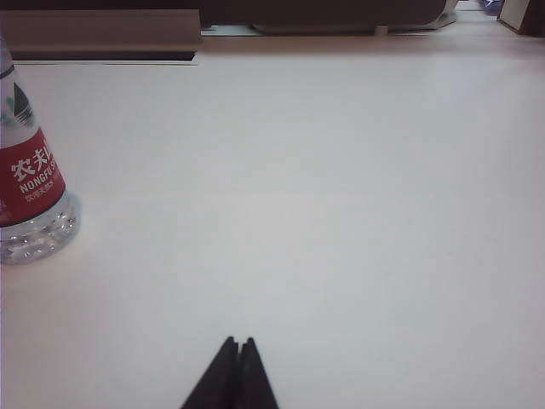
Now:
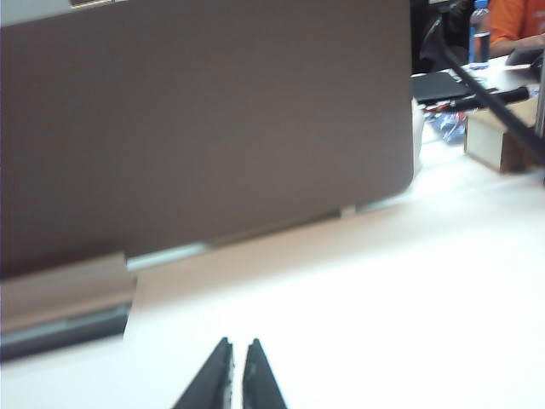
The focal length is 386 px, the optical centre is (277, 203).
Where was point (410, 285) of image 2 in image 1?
[412, 69]
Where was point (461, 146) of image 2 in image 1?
[496, 15]
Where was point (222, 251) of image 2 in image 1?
[271, 38]
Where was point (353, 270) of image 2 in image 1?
[372, 58]
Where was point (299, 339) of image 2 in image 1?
[319, 78]
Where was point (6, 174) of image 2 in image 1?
out of view
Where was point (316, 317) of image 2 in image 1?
[335, 72]
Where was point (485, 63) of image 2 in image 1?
out of view
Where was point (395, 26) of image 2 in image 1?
out of view
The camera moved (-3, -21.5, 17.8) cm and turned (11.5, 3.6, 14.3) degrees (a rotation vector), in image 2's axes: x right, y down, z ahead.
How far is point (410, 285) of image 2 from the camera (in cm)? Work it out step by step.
Same point in image 1: (412, 69)
Lens distortion: small
Corrected for the turn = (412, 69) rotated by (-11.5, -3.6, -14.3) degrees = (354, 128)
Parallax in y = 128 - 285 = -157 px
Pixels from centre = 128 - 203 = -75 px
Depth = (focal length · move down - pixels from centre · move ahead) / parallax = (386 · (-21.5) - (-75) · 17.8) / (-157) = (-8299 - (-1335)) / (-157) = -6964 / (-157) = 44.4 cm
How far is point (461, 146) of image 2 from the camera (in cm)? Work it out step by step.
Same point in image 1: (496, 15)
Lens distortion: small
Corrected for the turn = (496, 15) rotated by (-11.5, -3.6, -14.3) degrees = (411, 68)
Parallax in y = 68 - 146 = -78 px
Pixels from centre = 68 - 203 = -135 px
Depth = (focal length · move down - pixels from centre · move ahead) / parallax = (386 · (-21.5) - (-135) · 17.8) / (-78) = (-8299 - (-2403)) / (-78) = -5896 / (-78) = 75.6 cm
